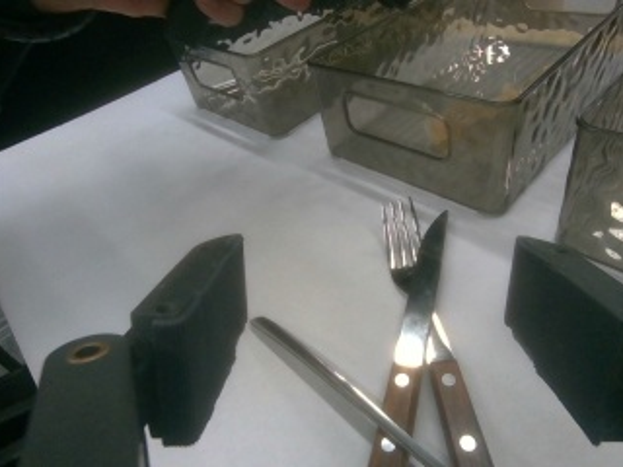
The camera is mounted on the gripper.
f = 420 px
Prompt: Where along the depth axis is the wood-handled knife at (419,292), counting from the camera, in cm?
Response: Looks like 21.5 centimetres.

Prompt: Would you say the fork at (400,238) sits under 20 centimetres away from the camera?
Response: No

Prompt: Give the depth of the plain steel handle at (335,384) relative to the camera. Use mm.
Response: Close to 188 millimetres.

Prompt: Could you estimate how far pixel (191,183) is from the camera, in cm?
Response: It's roughly 35.5 centimetres from the lens.

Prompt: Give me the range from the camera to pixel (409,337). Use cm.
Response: Somewhere near 19.7 centimetres.

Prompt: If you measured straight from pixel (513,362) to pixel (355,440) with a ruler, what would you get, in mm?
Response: 78 millimetres

